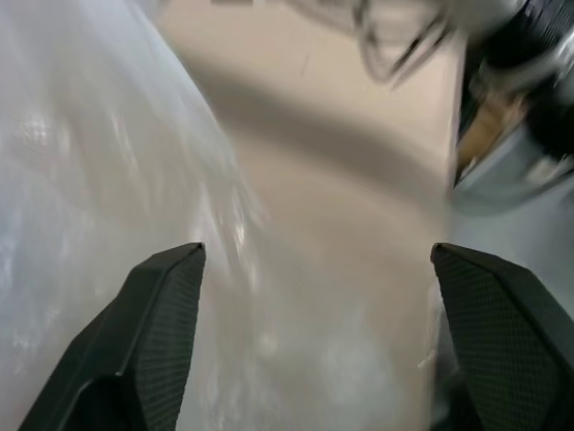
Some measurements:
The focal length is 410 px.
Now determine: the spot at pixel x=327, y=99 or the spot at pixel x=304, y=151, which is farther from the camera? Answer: spot at pixel x=327, y=99
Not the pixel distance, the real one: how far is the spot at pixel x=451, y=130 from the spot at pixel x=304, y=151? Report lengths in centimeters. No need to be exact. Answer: 17
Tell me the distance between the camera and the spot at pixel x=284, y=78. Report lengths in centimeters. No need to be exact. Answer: 34
